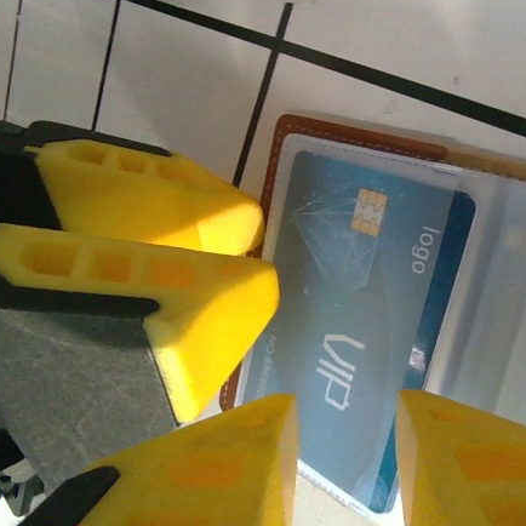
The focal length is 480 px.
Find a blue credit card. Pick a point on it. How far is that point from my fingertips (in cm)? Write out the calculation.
Where the fingertips would meet: pixel (344, 416), depth ≈ 9.3 cm
Blue credit card: pixel (371, 244), depth ≈ 12.2 cm
Forward = object depth − fingertip depth = 12.2 − 9.3 = 2.9 cm
Right of the fingertips ≈ 0.7 cm
Down from the fingertips ≈ -3.3 cm
Distance = √(forward² + right² + down²) = √(2.9² + 0.7² + (-3.3)²) = 4.4 cm
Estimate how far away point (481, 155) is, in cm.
11.4
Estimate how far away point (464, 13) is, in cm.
11.5
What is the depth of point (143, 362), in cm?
9.6
